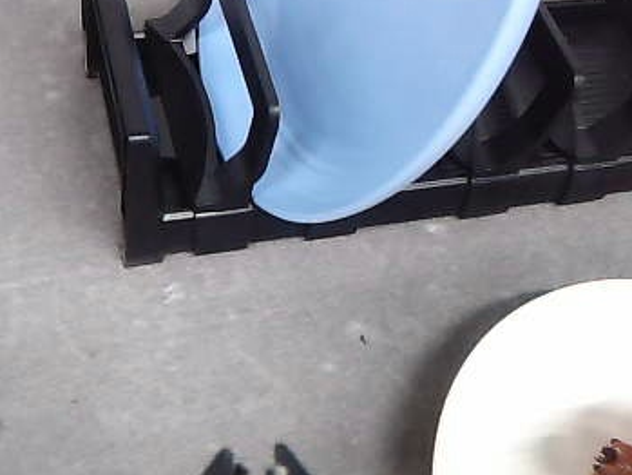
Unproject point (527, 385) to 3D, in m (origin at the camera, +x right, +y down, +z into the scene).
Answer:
(0.084, 0.059, 0.331)

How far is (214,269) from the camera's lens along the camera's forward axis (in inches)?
13.69

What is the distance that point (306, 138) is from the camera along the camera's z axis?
1.140ft

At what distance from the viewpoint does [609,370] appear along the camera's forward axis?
349mm

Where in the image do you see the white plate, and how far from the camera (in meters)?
(549, 457), 0.329 meters

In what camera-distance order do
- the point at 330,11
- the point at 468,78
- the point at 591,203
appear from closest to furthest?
the point at 468,78 < the point at 330,11 < the point at 591,203

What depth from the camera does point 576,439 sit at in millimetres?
337

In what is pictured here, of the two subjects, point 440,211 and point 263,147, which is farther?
point 440,211

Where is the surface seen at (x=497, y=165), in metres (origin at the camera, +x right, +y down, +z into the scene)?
(0.080, -0.031, 0.374)

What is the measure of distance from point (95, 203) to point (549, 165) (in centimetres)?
20.5

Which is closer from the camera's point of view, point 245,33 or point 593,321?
point 245,33

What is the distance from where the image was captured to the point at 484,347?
32.2 centimetres

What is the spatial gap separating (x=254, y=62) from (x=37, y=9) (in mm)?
162

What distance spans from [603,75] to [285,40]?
15.8 centimetres

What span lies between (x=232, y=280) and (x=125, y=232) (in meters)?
0.05

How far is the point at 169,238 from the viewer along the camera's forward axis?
1.113 feet

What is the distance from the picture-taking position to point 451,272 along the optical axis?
37.2 centimetres

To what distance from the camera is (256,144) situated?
0.32 meters
